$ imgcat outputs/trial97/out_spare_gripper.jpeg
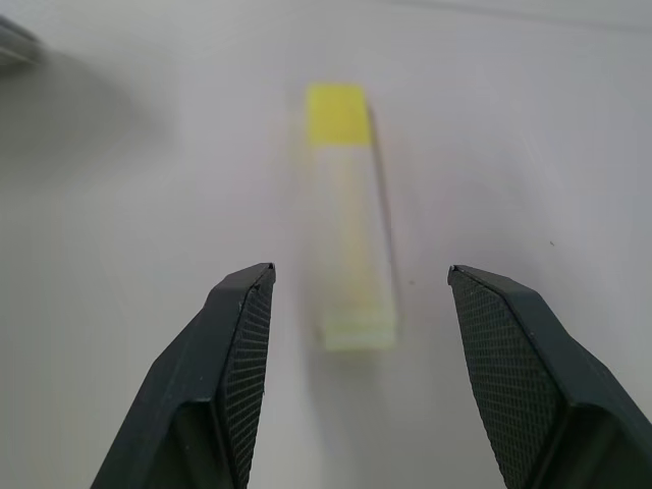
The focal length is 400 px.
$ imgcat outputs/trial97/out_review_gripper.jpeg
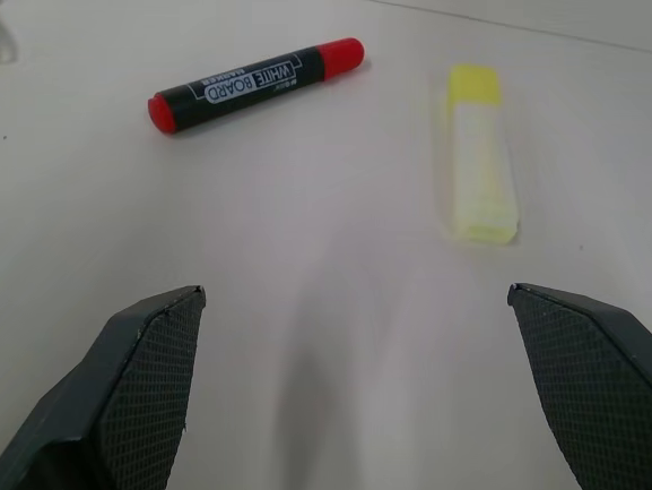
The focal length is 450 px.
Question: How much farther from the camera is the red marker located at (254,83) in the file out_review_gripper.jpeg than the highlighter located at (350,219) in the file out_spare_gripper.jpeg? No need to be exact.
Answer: 6 centimetres.

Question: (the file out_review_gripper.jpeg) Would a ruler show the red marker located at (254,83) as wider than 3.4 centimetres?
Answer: No.

